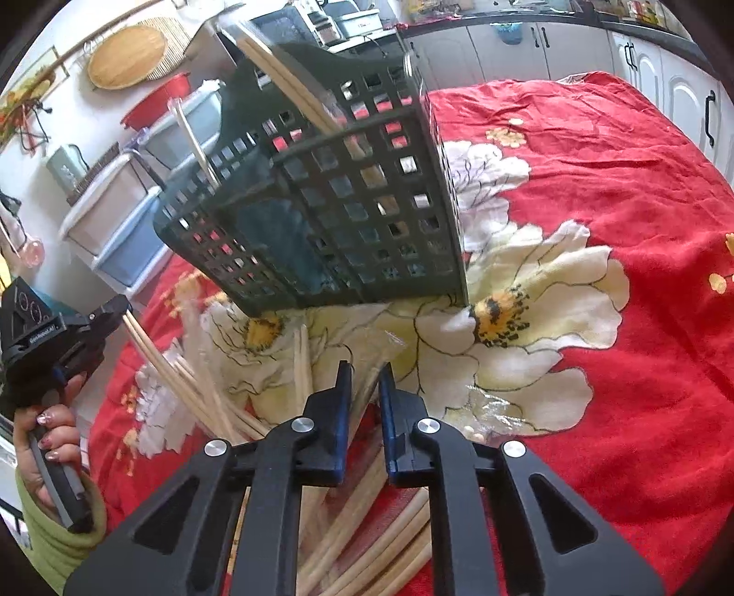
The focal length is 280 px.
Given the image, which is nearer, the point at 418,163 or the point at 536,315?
the point at 418,163

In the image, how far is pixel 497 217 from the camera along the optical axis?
0.17 meters

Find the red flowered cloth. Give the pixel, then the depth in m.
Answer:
(597, 219), 0.128 m

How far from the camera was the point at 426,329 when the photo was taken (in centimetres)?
13.4

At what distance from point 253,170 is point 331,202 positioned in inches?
2.96

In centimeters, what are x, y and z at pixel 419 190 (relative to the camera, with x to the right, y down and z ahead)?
(2.1, -4.2, 10.0)

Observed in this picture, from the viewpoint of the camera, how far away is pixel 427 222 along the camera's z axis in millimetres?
116

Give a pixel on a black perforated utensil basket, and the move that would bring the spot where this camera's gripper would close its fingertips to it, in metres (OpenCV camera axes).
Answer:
(329, 210), offset (-0.016, -0.076, -0.012)

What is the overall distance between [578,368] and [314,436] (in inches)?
4.37

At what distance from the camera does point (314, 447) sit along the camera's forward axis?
0.07 metres

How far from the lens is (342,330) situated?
0.15 m

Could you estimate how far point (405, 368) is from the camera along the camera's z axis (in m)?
0.14

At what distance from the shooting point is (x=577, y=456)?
0.08m

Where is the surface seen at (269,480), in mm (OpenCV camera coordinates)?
(-22, 42, 53)

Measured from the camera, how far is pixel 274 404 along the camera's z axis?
0.15 metres

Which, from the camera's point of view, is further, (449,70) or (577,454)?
(449,70)

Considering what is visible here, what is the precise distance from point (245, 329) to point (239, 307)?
0.02 meters

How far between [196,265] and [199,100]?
85.2 centimetres

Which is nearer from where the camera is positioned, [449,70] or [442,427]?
[442,427]
